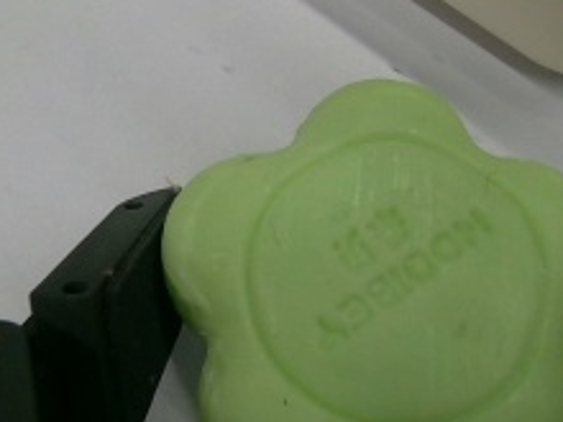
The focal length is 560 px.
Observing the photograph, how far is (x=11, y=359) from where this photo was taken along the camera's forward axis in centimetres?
6.3

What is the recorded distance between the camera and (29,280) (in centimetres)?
11.0

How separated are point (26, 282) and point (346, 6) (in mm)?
92

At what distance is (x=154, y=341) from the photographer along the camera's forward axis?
0.079m

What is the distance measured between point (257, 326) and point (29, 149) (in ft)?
0.268

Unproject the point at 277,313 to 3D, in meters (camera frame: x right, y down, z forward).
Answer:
(0.000, 0.011, 0.062)

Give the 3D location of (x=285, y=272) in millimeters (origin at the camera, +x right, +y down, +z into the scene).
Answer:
(1, 7, 63)

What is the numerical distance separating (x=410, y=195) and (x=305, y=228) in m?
0.013

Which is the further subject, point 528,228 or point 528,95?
point 528,95

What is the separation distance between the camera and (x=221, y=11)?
5.20 inches

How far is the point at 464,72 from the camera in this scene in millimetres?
121

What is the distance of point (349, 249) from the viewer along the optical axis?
2.45 inches

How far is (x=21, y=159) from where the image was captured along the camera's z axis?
0.394ft

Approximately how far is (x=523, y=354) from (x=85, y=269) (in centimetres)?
5.3

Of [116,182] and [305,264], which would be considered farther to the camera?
[116,182]

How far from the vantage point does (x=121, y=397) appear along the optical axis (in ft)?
0.228

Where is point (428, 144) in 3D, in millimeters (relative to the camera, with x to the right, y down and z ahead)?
(18, -8, 66)

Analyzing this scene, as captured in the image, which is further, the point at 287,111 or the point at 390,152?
the point at 287,111

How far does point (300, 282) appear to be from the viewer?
6.2cm

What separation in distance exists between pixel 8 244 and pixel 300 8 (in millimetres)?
81

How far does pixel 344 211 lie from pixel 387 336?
0.048 feet
